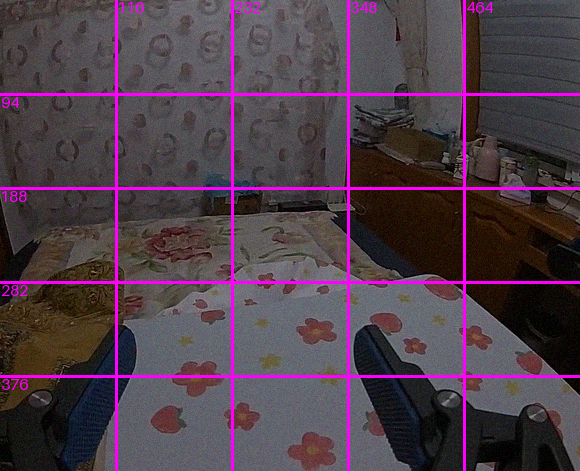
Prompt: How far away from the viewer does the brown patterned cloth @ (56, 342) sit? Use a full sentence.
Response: From the lens, the brown patterned cloth @ (56, 342) is about 0.27 metres away.

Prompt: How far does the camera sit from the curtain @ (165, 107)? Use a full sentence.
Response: In this image, the depth of the curtain @ (165, 107) is roughly 1.86 metres.

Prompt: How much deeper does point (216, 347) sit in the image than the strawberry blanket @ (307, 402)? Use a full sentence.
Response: Seen from the camera, point (216, 347) lies further off than the strawberry blanket @ (307, 402) by about 0.07 metres.

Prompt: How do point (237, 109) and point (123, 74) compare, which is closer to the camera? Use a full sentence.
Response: Looking at point (237, 109) and point (123, 74), the camera sits closer to point (123, 74).

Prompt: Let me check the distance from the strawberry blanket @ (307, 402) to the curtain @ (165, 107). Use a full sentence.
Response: Going straight from the strawberry blanket @ (307, 402) to the curtain @ (165, 107) covers 1.96 metres.

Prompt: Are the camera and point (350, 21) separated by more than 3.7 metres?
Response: No.

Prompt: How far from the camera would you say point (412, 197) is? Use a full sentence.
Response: Seen from the camera, point (412, 197) lies at a depth of 1.83 metres.

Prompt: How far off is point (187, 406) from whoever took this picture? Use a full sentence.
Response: Point (187, 406) is at a depth of 0.31 metres.

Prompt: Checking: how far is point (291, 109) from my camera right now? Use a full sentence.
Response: The range from the camera to point (291, 109) is 2.14 metres.

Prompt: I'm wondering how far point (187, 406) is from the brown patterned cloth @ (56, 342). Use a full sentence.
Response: Between the brown patterned cloth @ (56, 342) and point (187, 406), the distance is 0.15 metres.

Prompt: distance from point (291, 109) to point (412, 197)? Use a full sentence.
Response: distance from point (291, 109) to point (412, 197) is roughly 0.96 metres

